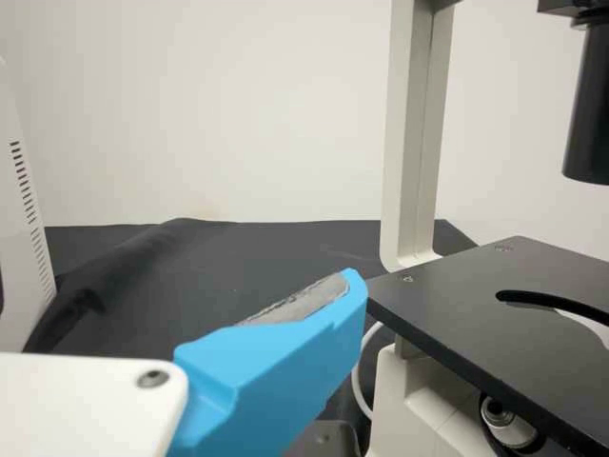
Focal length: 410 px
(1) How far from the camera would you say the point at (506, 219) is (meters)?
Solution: 0.968
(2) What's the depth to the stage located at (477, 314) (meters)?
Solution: 0.236
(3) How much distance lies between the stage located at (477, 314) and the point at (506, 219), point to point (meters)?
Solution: 0.822
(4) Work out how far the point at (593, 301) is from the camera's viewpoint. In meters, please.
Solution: 0.248
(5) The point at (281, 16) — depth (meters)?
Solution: 0.867
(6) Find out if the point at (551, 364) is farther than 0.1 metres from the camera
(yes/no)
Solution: Yes.
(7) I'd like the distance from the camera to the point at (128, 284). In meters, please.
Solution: 0.665
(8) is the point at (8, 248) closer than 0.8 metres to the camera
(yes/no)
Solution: Yes.
